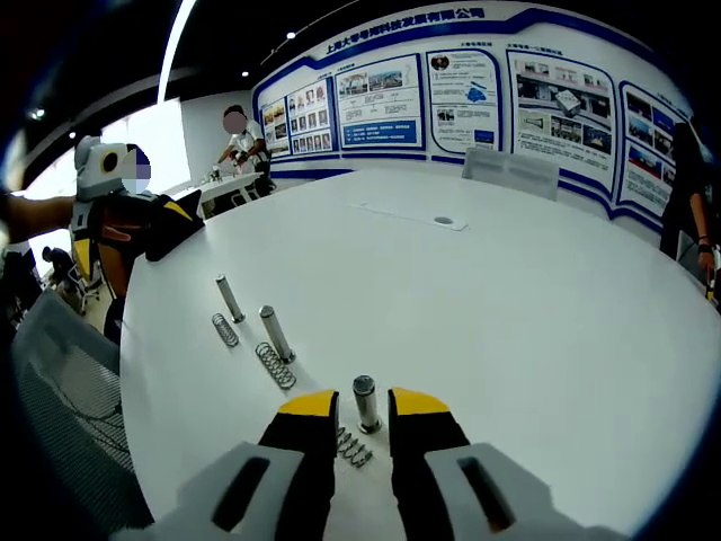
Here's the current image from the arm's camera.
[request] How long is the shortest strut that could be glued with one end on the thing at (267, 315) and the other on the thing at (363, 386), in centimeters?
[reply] 8.4
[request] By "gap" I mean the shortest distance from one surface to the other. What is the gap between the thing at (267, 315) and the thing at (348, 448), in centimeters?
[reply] 7.7
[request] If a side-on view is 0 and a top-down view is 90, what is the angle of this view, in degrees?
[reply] 31
